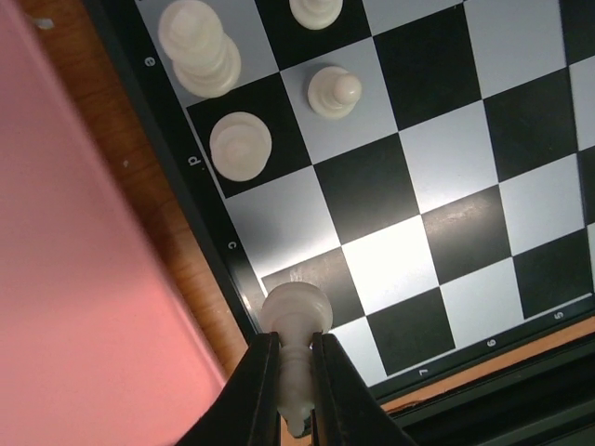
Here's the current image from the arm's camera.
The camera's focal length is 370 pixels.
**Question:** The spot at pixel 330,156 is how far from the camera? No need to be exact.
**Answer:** About 123 millimetres from the camera.

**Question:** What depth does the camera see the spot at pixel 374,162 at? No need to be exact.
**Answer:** Close to 126 millimetres.

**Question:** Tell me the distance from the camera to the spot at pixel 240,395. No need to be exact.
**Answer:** Roughly 62 millimetres from the viewpoint.

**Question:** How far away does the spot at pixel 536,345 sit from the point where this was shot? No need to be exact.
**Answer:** Maybe 175 millimetres.

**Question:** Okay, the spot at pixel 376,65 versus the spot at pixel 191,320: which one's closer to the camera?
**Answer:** The spot at pixel 376,65 is nearer the lens.

